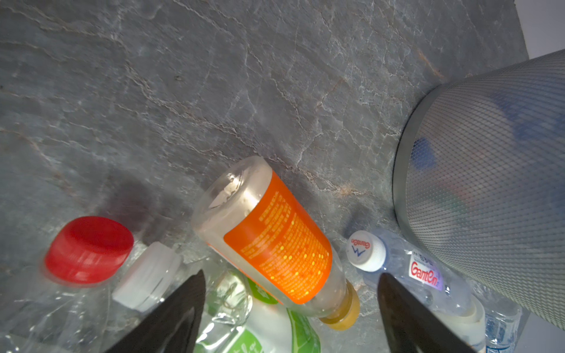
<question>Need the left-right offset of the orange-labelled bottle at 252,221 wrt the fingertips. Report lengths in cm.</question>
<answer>It's 1.7 cm left.</answer>
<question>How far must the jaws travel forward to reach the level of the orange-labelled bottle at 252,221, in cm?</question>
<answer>2.1 cm ahead.</answer>
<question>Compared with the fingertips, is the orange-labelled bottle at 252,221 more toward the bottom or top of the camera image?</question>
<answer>The orange-labelled bottle at 252,221 is nearer the top of the camera image than the fingertips.</answer>
